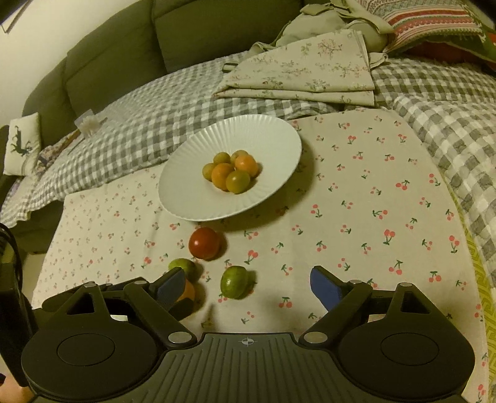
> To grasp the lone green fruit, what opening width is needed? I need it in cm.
2.7
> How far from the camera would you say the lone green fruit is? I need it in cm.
22.0
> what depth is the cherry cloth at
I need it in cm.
25.0
